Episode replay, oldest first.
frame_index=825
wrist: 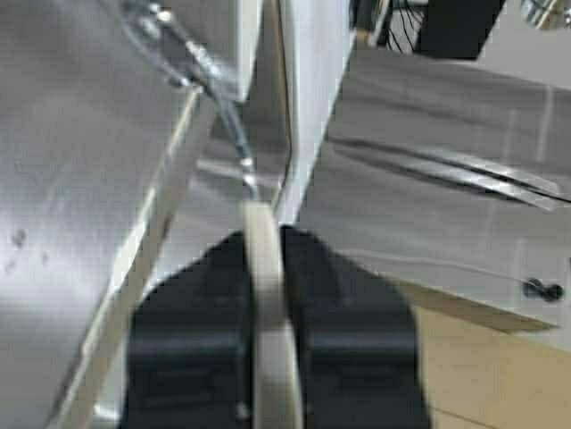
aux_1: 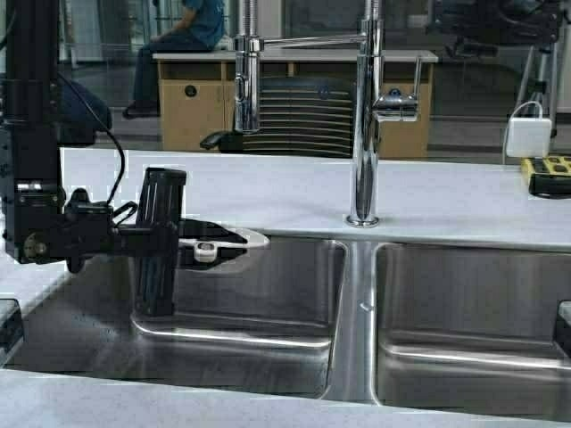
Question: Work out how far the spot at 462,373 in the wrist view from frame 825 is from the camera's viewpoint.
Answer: 5.1 feet.

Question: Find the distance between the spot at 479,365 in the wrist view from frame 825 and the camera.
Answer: 5.1 feet.

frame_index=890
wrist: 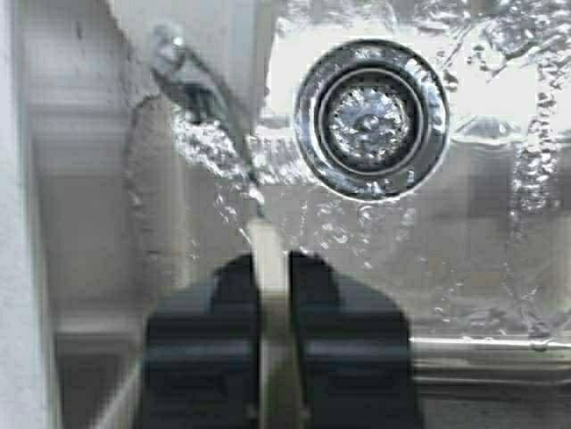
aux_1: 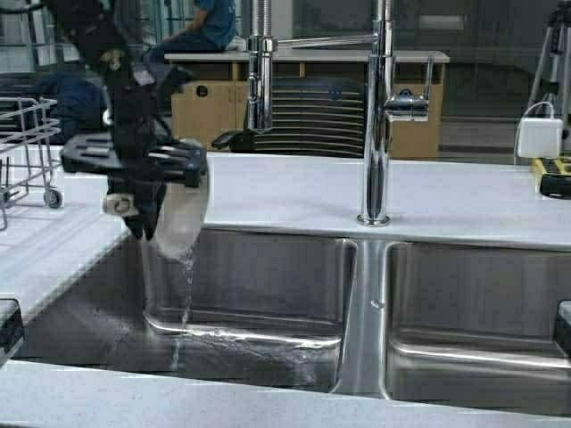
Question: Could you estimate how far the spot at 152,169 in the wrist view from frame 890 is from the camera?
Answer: 1.2 feet.

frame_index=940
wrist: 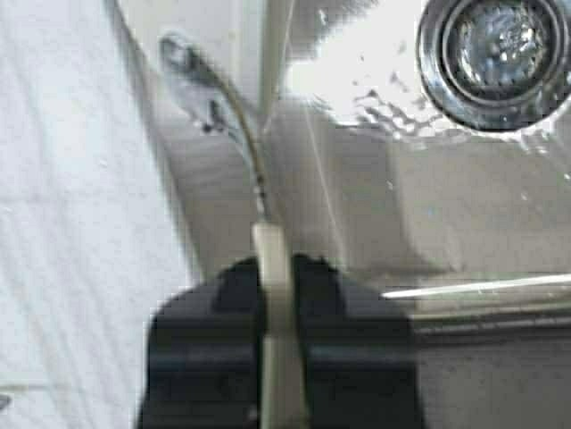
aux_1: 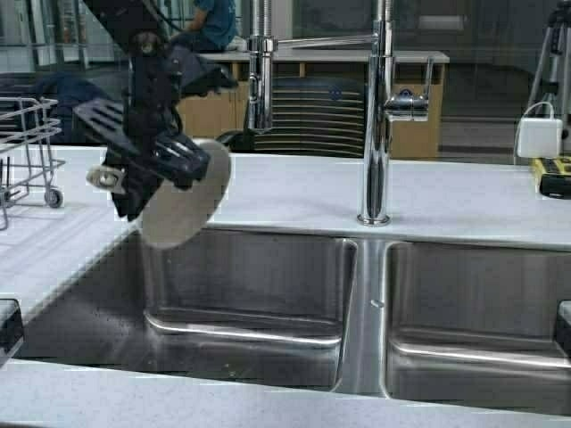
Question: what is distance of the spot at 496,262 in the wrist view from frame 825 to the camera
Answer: 4.3 feet.

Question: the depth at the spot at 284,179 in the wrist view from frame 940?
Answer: 1.3 feet.

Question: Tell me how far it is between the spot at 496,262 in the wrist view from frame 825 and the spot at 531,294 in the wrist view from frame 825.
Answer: 0.3 feet.

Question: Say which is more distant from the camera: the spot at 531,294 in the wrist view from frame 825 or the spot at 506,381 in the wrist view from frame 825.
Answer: The spot at 506,381 in the wrist view from frame 825.

